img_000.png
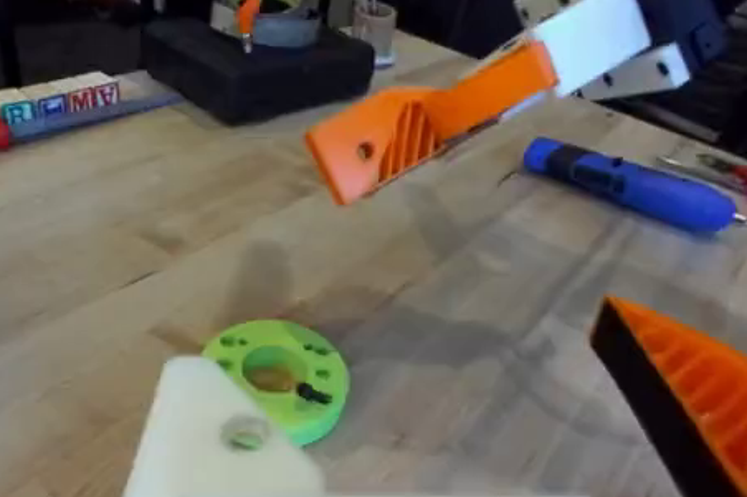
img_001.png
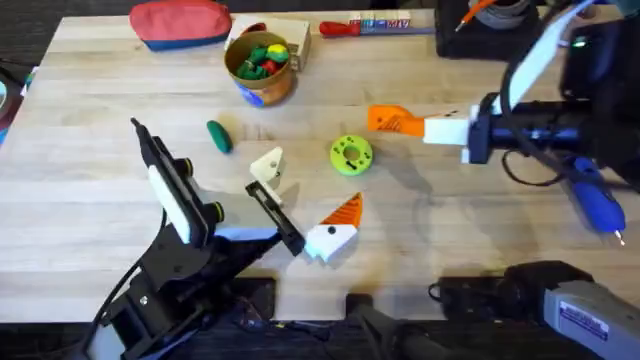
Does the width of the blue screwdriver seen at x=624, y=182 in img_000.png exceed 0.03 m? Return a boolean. True
